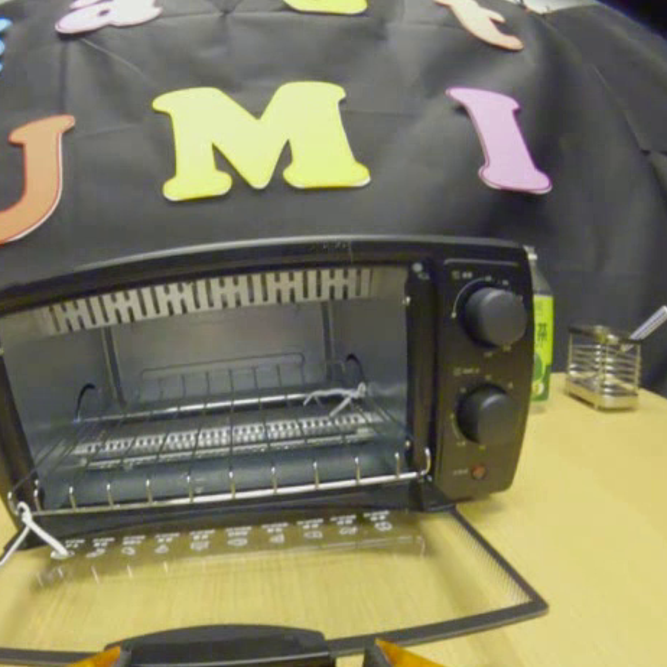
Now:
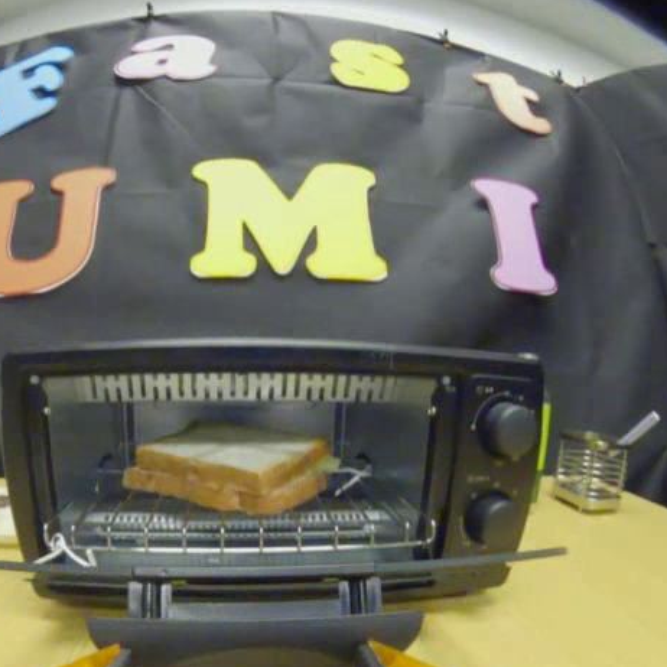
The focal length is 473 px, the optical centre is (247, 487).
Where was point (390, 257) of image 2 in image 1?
[371, 163]
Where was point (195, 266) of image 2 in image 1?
[169, 191]
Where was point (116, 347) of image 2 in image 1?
[56, 274]
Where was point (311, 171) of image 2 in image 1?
[276, 90]
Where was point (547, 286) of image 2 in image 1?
[541, 185]
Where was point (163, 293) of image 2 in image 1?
[140, 222]
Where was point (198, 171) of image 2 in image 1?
[158, 103]
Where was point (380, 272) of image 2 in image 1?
[362, 177]
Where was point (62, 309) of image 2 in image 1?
[40, 252]
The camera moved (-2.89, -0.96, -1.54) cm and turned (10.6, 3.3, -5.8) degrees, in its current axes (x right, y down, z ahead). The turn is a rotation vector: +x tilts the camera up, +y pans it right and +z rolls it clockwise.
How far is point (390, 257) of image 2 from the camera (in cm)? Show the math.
Match in image 1: (371, 163)
Lens distortion: too large to triangulate
Estimated depth: about 71.6 cm
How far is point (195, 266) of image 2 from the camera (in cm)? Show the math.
Match in image 1: (169, 191)
Lens distortion: too large to triangulate
Estimated depth: about 71.0 cm
